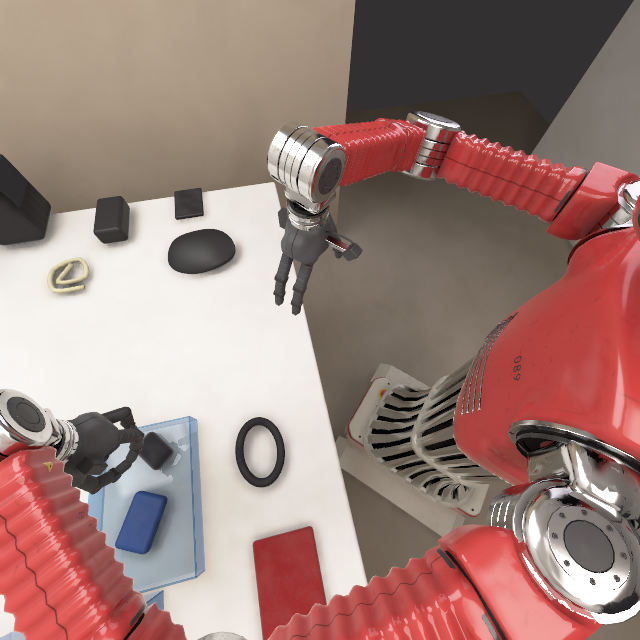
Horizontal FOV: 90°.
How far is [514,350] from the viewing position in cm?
46.2

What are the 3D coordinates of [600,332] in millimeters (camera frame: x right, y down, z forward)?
(286, 13, 322)

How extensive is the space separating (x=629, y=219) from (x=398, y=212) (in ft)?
5.44

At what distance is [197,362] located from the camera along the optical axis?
0.71 meters

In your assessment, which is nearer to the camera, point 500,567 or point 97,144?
point 500,567

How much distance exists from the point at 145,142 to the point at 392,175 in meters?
1.54

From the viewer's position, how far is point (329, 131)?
0.40 meters

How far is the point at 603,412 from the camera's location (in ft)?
0.96

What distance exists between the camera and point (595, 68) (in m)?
1.60

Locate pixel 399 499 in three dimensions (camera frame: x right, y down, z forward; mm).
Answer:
(298, 672, 1185)

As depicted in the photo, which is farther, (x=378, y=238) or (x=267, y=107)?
(x=378, y=238)

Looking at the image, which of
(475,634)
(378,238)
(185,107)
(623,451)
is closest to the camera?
(475,634)

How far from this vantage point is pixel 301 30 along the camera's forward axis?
98.8cm

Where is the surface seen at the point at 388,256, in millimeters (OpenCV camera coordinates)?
(400, -371, 1849)

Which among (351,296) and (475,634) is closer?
(475,634)

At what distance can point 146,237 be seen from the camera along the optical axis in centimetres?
87.3

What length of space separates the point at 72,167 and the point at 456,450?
158.4 centimetres

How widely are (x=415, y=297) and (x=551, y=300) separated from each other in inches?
50.77

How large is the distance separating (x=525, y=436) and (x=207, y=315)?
0.67 meters

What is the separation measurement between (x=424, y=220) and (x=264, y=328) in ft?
5.21

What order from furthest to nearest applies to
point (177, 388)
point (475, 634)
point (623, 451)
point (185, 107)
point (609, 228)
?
point (185, 107) > point (177, 388) > point (609, 228) > point (623, 451) > point (475, 634)

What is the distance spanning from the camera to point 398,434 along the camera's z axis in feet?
3.36

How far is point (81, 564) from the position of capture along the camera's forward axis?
0.27m
